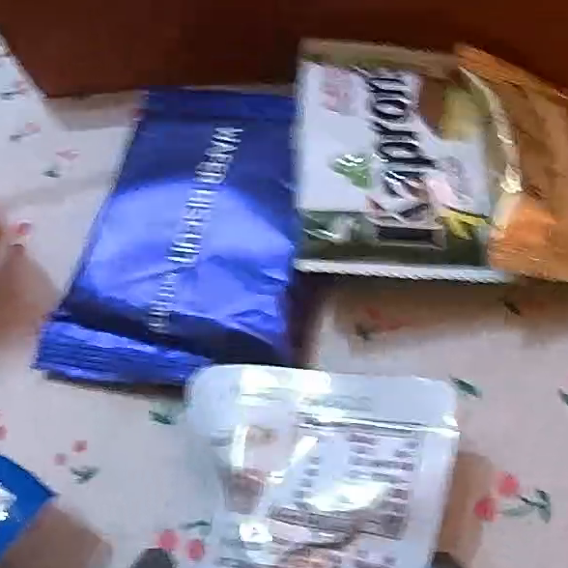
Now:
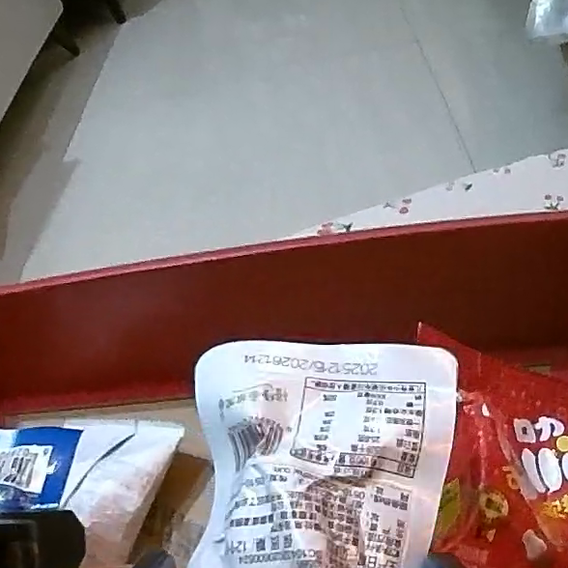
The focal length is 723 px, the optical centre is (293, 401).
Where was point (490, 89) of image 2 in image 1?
out of view
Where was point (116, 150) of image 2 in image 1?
out of view
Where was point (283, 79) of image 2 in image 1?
out of view
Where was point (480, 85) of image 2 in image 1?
out of view
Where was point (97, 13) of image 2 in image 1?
out of view
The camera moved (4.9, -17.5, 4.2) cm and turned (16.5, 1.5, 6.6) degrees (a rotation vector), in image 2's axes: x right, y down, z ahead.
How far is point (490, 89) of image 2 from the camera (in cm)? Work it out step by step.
Match in image 1: out of view, so can't triangulate
Depth by eye ≈ 92.4 cm
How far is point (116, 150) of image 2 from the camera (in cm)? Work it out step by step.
Match in image 1: out of view, so can't triangulate
Depth by eye ≈ 103.6 cm
